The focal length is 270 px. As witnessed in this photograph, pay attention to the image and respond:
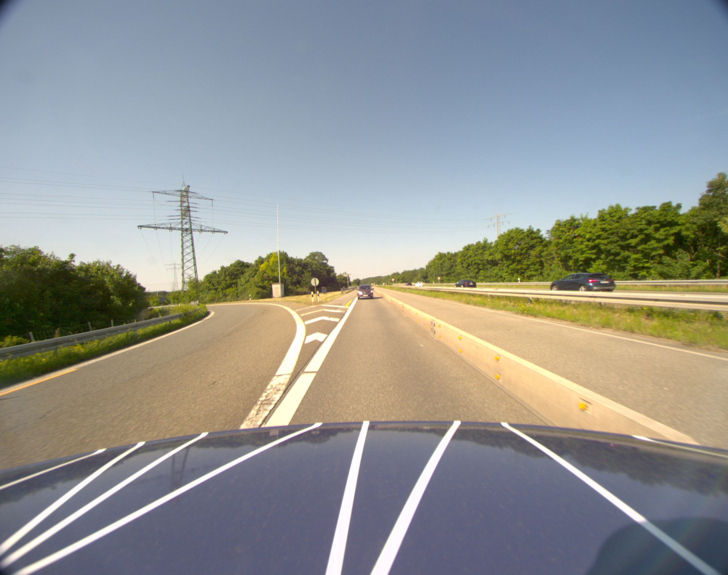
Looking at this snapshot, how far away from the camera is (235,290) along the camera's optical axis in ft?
195

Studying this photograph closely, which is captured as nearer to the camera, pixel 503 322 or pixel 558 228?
pixel 503 322

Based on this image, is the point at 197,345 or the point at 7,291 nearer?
the point at 197,345

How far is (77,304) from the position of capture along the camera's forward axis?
57.2 ft

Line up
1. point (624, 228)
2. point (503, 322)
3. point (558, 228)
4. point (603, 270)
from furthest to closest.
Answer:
point (558, 228) > point (603, 270) > point (624, 228) > point (503, 322)

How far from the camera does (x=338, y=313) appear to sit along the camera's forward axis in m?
15.6

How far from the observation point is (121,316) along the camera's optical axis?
20.5m

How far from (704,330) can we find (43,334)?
23442 millimetres

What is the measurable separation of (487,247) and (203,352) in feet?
187

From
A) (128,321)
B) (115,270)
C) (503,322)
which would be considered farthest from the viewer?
(115,270)

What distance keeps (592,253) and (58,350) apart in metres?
41.1

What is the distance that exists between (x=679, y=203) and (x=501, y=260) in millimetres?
27498

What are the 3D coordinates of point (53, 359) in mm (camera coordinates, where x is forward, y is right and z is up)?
(7457, -8483, -1960)

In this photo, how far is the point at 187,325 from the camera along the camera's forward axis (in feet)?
54.7

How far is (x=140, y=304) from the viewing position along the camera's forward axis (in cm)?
2234

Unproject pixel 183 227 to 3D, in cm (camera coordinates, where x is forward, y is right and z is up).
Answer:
(7229, -4804, 1606)

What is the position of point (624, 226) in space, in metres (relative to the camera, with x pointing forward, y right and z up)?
(25.61, 25.06, 5.82)

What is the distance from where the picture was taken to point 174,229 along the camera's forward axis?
72.9 meters

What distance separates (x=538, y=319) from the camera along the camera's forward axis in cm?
1008

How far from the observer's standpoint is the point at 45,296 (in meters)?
15.0

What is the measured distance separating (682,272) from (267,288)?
199ft

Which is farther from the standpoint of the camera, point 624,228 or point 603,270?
point 603,270

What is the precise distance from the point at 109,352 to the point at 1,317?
6.02m
